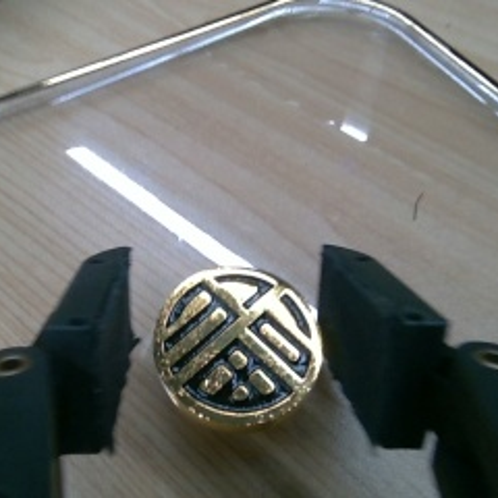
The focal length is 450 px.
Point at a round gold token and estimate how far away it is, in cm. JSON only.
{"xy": [239, 357], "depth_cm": 9.2}
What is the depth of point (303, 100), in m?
0.164
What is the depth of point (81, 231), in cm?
13.9
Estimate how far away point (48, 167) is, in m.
0.154
